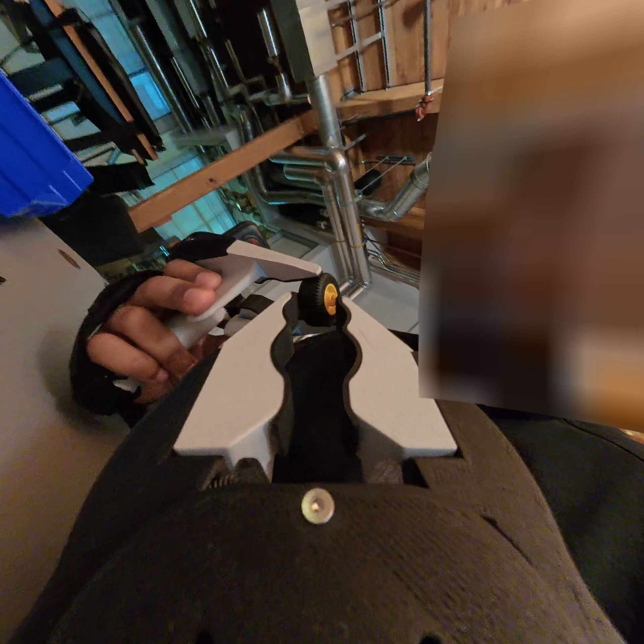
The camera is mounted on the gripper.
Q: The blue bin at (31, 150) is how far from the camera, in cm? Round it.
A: It's 23 centimeters away.
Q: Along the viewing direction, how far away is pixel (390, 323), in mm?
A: 3107 millimeters or so.
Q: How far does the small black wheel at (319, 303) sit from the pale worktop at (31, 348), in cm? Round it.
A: That's roughly 21 centimeters.
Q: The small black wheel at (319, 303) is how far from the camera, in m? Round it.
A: Roughly 0.14 meters.
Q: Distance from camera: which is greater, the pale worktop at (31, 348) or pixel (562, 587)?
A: The pale worktop at (31, 348) is deeper.
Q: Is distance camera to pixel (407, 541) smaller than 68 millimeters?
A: Yes.
